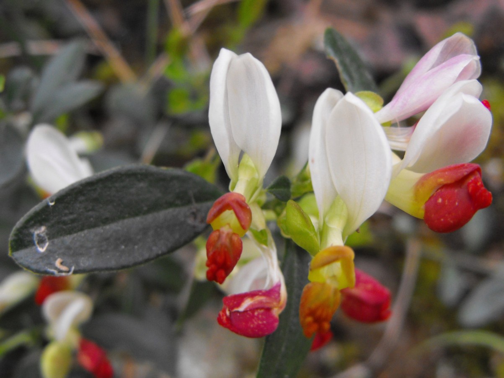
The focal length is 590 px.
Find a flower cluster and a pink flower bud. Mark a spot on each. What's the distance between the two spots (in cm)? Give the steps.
Flower cluster: at (342, 179), depth ≈ 4.7 cm
Pink flower bud: at (433, 77), depth ≈ 4.8 cm
Offset across the image ≈ 1.1 cm
Depth offset = 4.8 - 4.7 = 0.1 cm
Total distance = sqrt(offset across the image^2 + depth offset^2) = sqrt(1.1^2 + 0.1^2) = 1.1 cm
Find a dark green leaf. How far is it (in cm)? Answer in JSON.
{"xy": [112, 220], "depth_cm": 5.0}
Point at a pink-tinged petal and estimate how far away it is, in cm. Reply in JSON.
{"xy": [357, 159], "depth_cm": 4.6}
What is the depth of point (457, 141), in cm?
4.8
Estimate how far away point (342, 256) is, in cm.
4.3
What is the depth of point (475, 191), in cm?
4.6
